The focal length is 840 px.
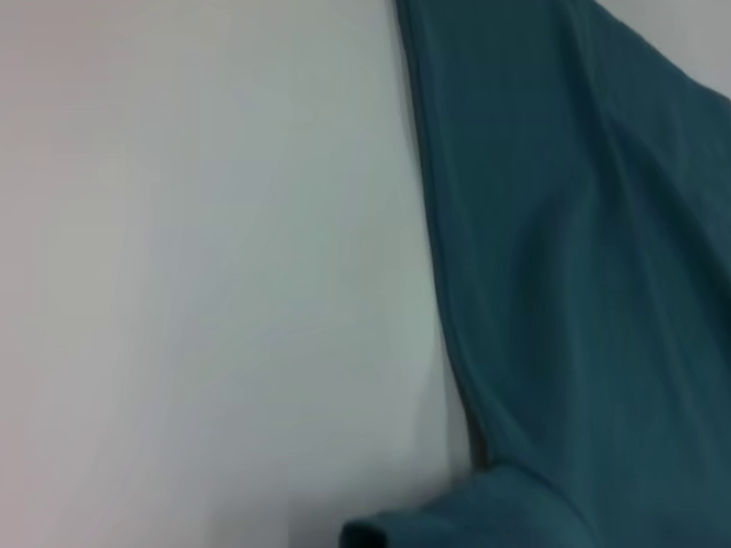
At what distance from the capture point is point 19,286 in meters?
0.228

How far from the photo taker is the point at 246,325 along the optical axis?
0.892 ft

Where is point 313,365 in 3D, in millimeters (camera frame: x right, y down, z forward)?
(-17, 31, 281)

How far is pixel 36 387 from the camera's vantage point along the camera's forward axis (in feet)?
0.712

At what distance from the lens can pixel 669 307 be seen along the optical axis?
0.456m

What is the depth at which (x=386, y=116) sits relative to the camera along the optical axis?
0.390 metres

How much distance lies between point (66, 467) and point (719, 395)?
35.3 cm

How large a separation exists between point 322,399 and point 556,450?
109 millimetres

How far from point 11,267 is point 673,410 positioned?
30.8 centimetres

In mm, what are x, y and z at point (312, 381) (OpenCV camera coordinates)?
(-18, 36, 277)

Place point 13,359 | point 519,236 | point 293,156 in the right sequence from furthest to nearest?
point 519,236
point 293,156
point 13,359

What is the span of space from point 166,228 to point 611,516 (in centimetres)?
20.3

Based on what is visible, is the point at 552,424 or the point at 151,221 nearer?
the point at 151,221

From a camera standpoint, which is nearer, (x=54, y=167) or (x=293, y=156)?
(x=54, y=167)

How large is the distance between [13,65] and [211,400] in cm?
12.2

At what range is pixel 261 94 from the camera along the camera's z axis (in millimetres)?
339

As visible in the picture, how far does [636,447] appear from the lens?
361 millimetres

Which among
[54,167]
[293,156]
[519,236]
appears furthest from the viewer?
[519,236]

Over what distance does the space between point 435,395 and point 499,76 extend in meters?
0.238

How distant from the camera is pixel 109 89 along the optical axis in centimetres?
28.7

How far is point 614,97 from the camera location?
0.567 meters

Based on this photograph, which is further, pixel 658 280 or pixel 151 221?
pixel 658 280

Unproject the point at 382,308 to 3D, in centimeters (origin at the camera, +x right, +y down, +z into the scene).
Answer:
(0.7, 1.3, 31.8)
